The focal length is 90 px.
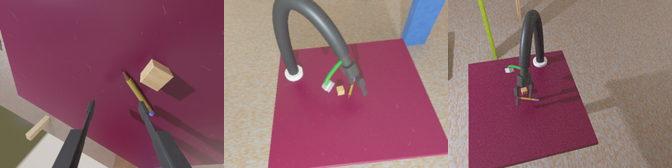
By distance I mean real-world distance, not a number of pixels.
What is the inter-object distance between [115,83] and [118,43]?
0.077 meters

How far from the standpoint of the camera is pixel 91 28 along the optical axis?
0.458ft

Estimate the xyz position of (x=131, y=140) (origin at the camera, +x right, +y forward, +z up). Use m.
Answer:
(0.064, 0.293, -0.188)

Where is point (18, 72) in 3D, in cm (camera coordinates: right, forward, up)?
(-28.2, 26.5, 3.4)

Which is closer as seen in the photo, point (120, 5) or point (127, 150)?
point (120, 5)

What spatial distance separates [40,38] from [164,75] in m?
0.236

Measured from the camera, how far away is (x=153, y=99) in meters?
0.178

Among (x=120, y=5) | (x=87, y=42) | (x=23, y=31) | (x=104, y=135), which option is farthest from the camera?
(x=104, y=135)

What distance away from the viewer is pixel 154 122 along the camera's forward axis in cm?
21.3

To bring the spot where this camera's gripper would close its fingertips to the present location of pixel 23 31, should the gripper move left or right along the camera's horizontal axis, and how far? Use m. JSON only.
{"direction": "left", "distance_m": 0.190}

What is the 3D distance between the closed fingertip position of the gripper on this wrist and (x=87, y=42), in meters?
0.125

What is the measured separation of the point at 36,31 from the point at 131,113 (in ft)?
0.888

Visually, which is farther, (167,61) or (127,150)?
(127,150)

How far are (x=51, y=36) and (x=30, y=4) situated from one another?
0.051 m

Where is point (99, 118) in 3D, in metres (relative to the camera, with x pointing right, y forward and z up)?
(-0.040, 0.276, -0.109)

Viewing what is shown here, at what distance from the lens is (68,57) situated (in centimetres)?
18.2

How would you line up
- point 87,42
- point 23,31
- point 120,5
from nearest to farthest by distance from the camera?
point 120,5 < point 87,42 < point 23,31

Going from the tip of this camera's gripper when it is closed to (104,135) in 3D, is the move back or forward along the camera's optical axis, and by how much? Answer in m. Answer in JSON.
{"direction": "forward", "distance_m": 0.158}

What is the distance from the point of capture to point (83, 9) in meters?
0.128

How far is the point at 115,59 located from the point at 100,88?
81 millimetres

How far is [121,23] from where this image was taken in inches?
4.90

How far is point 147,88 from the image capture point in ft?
0.554

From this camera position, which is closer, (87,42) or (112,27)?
(112,27)

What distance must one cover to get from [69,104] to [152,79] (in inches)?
10.36

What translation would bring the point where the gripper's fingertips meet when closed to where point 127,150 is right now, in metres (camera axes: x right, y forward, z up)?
(0.050, 0.172, -0.218)

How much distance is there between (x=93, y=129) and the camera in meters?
0.326

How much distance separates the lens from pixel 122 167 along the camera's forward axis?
1.891 m
